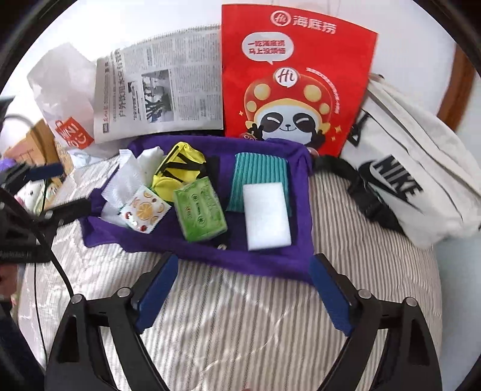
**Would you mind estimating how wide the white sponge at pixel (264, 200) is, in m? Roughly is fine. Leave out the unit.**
0.05

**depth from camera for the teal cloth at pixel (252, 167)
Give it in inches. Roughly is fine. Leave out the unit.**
11

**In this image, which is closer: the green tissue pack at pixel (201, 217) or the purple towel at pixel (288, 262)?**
purple towel

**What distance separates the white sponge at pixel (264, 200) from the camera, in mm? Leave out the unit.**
222

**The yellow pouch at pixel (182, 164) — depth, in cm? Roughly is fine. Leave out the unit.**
28

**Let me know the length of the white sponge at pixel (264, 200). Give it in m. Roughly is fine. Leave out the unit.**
0.08

